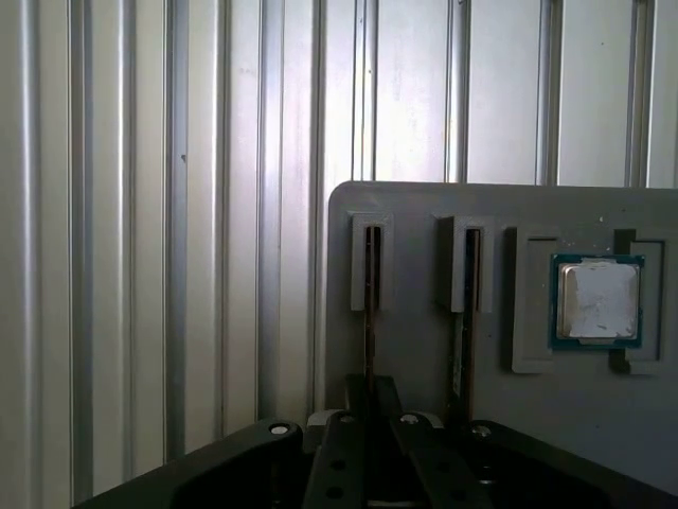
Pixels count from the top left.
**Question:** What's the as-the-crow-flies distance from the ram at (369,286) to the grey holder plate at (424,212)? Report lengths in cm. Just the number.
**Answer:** 3.7

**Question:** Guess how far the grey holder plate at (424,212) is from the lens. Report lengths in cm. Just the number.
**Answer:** 16.8

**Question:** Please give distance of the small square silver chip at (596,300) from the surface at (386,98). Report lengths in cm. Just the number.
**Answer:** 11.6

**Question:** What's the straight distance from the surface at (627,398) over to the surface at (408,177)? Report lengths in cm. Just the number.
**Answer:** 13.1

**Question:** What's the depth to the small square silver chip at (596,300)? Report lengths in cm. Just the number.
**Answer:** 15.9

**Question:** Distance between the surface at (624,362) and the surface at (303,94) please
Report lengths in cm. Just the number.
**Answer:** 17.0

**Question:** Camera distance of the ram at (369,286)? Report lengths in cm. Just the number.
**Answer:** 16.2

